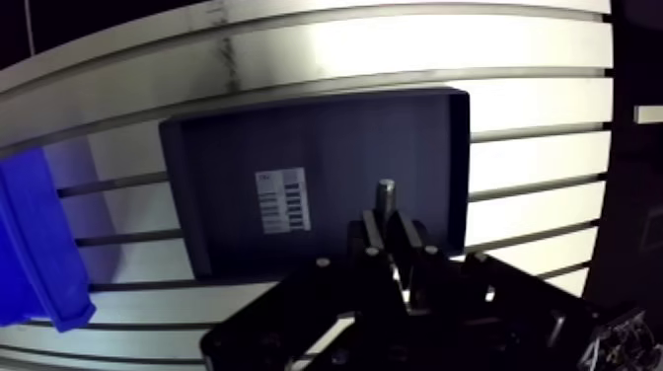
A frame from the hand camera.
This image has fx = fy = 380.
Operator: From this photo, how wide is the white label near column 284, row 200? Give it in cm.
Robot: 3.5
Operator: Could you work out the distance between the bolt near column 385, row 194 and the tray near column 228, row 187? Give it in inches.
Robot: 5.7
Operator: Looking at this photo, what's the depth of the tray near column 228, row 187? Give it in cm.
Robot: 27.6
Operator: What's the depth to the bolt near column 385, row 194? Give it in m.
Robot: 0.170
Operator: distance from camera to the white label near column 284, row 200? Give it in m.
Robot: 0.281
